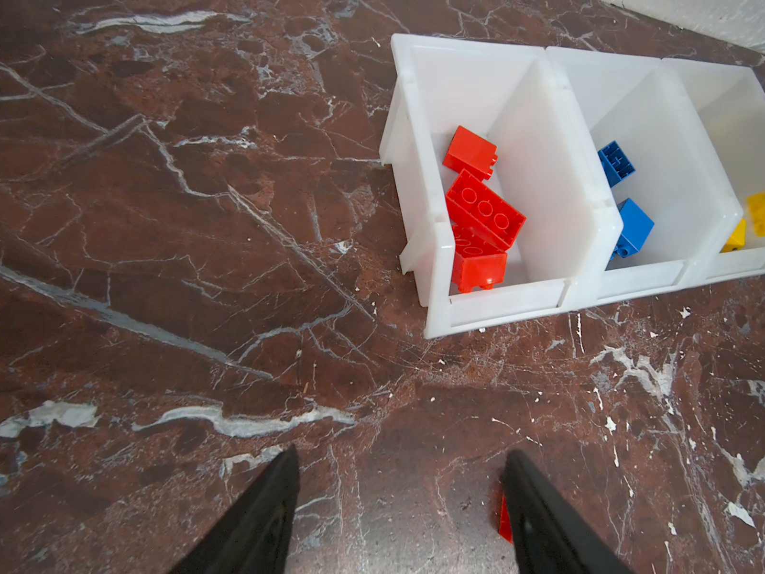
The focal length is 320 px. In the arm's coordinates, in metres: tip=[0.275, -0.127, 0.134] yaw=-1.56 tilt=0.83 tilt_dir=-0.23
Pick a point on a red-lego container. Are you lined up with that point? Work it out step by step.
Red-lego container: pixel (480, 261)
Spot straight below the gripper: (349, 435)
Offset right in the image ~ 0.069 m
Offset up in the image ~ 0.094 m
Image right, in the arm's axes = (cos(yaw), sin(yaw)) = (cos(-1.56), sin(-1.56)) = (0.011, -1.000)
Image up, in the arm's axes = (-sin(yaw), cos(yaw)) = (1.000, 0.011)
Move = offset right * image right + offset up * image up = 0.069 * (0.011, -1.000) + 0.094 * (1.000, 0.011) = (0.095, -0.068) m
Target = tip + move = (0.275, -0.127) + (0.095, -0.068) = (0.370, -0.195) m
Distance to move = sqrt(0.095**2 + (-0.068)**2) = 0.117 m
Lined up (within 0.02 m)? 0.117 >= 0.02, so no
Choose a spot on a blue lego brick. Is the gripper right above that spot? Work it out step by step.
Blue lego brick: pixel (617, 168)
Spot straight below the gripper: (349, 435)
Offset right in the image ~ 0.224 m
Offset up in the image ~ 0.202 m
Image right, in the arm's axes = (cos(yaw), sin(yaw)) = (cos(-1.56), sin(-1.56)) = (0.011, -1.000)
Image up, in the arm's axes = (-sin(yaw), cos(yaw)) = (1.000, 0.011)
Move = offset right * image right + offset up * image up = 0.224 * (0.011, -1.000) + 0.202 * (1.000, 0.011) = (0.204, -0.222) m
Target = tip + move = (0.275, -0.127) + (0.204, -0.222) = (0.479, -0.349) m
Distance to move = sqrt(0.204**2 + (-0.222)**2) = 0.301 m
Lined up (within 0.02 m)? 0.301 >= 0.02, so no
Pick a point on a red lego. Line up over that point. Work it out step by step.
Red lego: pixel (471, 152)
Spot straight below the gripper: (349, 435)
Offset right in the image ~ 0.092 m
Offset up in the image ~ 0.209 m
Image right, in the arm's axes = (cos(yaw), sin(yaw)) = (cos(-1.56), sin(-1.56)) = (0.011, -1.000)
Image up, in the arm's axes = (-sin(yaw), cos(yaw)) = (1.000, 0.011)
Move = offset right * image right + offset up * image up = 0.092 * (0.011, -1.000) + 0.209 * (1.000, 0.011) = (0.210, -0.090) m
Target = tip + move = (0.275, -0.127) + (0.210, -0.090) = (0.485, -0.217) m
Distance to move = sqrt(0.210**2 + (-0.090)**2) = 0.228 m
Lined up before the move (within 0.02 m)? 0.228 >= 0.02, so no
